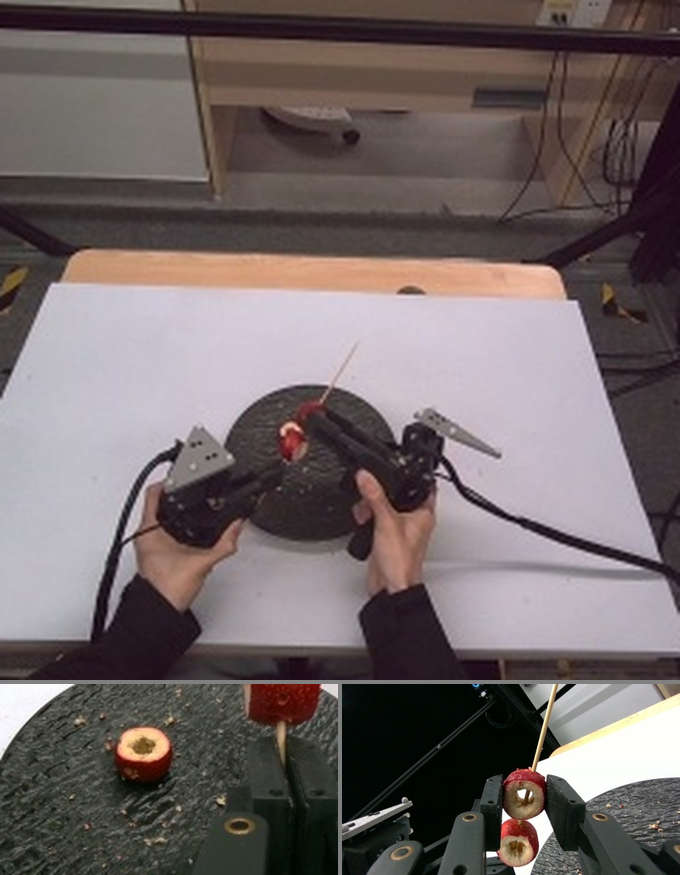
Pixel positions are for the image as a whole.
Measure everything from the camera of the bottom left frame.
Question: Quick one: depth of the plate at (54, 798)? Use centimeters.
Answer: 19cm

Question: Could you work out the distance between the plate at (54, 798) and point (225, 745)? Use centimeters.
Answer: 10cm

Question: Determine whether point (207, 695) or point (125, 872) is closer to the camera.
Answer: point (125, 872)

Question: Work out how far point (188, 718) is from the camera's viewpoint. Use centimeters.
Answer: 23cm

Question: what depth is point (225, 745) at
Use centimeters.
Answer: 22cm

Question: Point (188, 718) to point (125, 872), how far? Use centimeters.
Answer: 11cm

